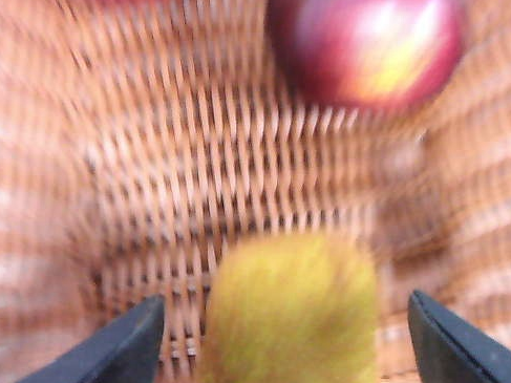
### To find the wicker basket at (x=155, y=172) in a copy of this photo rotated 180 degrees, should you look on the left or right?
Right

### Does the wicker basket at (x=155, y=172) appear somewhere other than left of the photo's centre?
No

